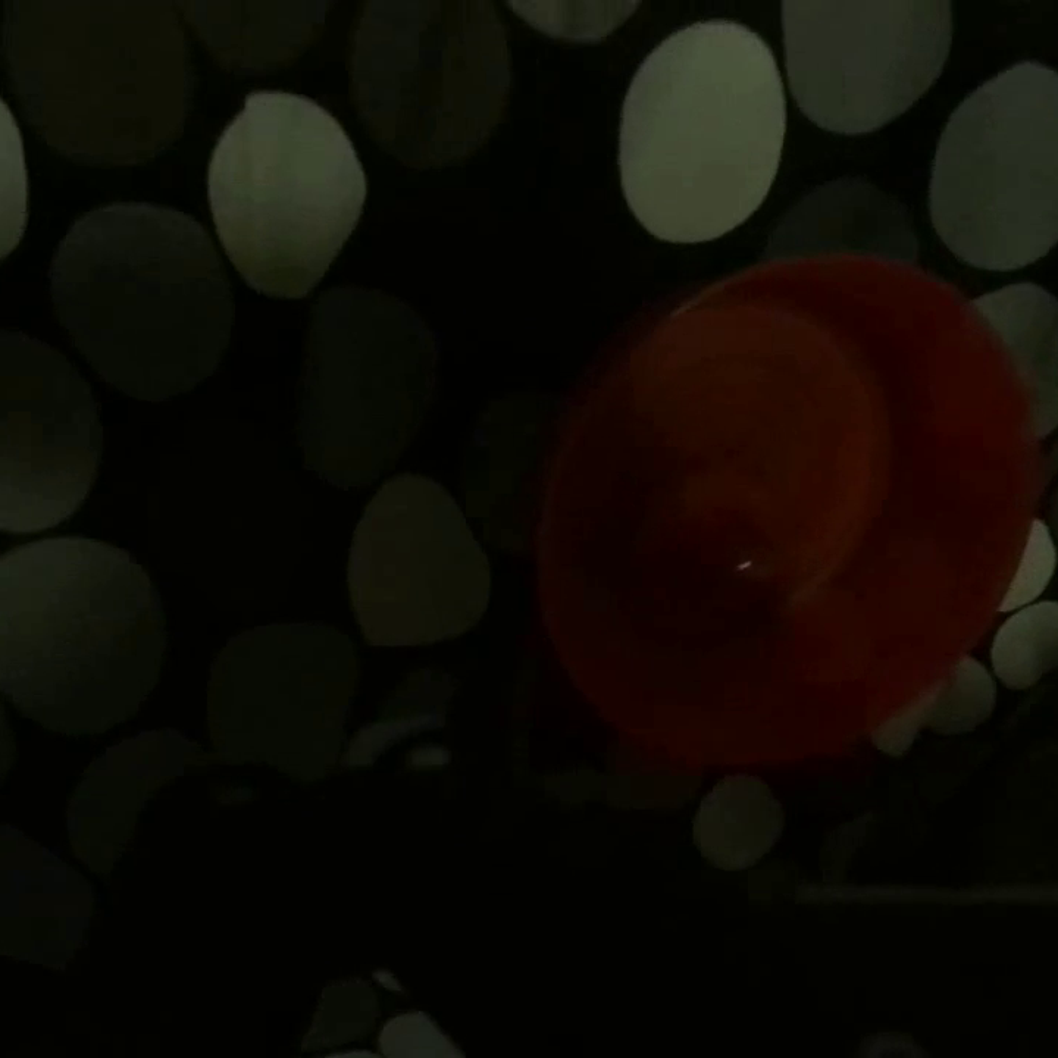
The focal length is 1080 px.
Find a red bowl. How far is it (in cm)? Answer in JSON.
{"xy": [791, 517], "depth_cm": 28.2}
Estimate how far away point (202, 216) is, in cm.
23.1
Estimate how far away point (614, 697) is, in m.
0.257
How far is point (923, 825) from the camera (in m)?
0.330
